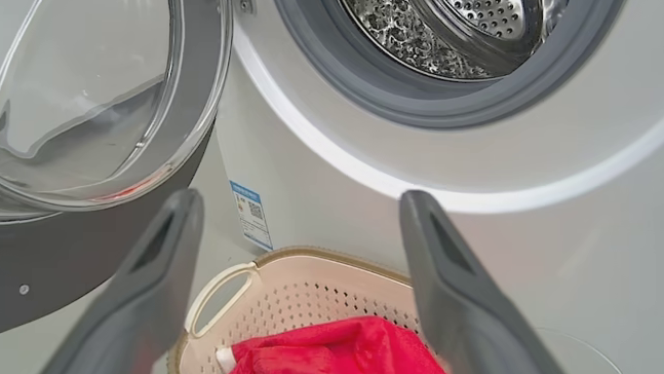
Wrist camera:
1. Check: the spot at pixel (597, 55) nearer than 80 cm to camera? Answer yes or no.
Yes.
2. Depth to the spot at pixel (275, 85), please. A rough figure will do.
Approximately 52 cm.
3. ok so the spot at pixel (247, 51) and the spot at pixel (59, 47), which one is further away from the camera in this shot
The spot at pixel (247, 51).
